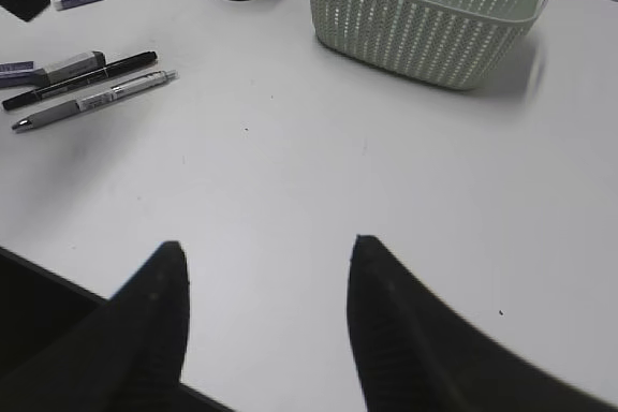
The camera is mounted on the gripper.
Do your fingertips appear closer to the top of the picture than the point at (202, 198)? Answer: No
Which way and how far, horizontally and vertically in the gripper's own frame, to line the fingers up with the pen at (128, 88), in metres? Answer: Left 0.120 m, down 0.053 m
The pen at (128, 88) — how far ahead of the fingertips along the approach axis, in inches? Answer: About 14.0 in
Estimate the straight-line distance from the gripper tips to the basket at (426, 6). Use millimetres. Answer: About 366 mm
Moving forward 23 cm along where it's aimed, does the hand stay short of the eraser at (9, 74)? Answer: Yes
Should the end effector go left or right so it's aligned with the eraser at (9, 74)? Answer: Left
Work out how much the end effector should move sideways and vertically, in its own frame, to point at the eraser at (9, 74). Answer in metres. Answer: Left 0.221 m, down 0.042 m
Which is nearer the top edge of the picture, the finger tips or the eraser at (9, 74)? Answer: The eraser at (9, 74)
